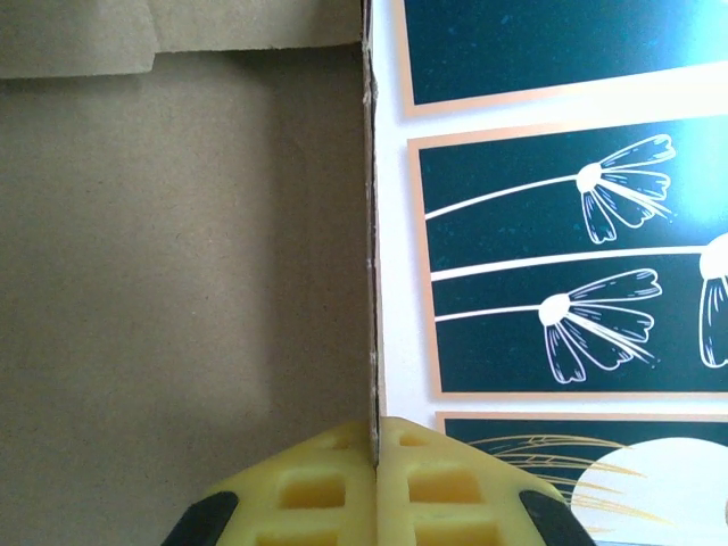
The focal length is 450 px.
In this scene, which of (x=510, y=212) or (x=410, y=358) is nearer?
(x=510, y=212)

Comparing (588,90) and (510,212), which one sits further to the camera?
(510,212)

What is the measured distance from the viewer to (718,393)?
1.671 feet

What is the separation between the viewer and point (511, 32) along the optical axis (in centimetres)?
40.6

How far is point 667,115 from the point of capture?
40.9 centimetres

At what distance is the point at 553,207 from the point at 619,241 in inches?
3.08

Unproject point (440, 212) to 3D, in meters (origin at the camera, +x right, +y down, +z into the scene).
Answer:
(0.083, -0.071, 0.485)

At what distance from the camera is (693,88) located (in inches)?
15.66

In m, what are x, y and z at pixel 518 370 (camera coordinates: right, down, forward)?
(0.189, 0.113, 0.547)

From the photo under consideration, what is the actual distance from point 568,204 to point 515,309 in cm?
13.1

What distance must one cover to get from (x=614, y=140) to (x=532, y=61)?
109mm

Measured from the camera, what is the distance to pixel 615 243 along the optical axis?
46.5 cm

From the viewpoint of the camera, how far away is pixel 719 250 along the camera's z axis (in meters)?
0.449

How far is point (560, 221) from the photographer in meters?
0.465

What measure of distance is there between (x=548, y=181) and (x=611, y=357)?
224 mm

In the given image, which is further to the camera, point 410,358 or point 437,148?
point 410,358

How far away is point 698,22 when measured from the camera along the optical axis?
1.240 ft
